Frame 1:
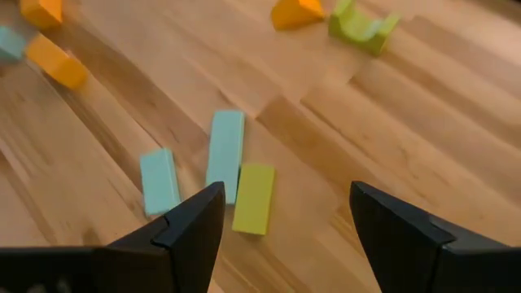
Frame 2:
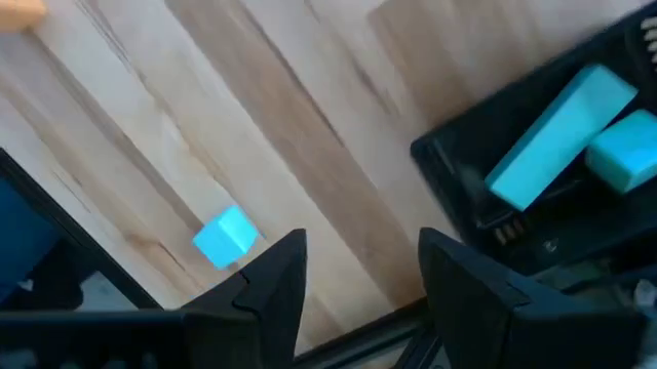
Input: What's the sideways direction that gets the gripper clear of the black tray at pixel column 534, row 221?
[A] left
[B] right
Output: A
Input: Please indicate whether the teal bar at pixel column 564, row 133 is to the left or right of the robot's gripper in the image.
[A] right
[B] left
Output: A
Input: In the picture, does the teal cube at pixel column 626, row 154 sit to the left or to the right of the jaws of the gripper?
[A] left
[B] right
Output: B
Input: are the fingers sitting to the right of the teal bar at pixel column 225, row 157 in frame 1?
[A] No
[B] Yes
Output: B
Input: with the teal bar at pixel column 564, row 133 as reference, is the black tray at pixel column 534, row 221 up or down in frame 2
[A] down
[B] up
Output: A
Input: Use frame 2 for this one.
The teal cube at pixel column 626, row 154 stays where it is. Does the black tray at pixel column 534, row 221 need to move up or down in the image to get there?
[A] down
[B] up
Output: B
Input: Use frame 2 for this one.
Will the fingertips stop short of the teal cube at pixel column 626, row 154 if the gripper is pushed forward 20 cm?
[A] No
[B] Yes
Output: A
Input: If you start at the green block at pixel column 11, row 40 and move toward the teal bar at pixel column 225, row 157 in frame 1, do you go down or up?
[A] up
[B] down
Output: B
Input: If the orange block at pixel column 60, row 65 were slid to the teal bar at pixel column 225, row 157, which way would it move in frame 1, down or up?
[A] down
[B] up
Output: A
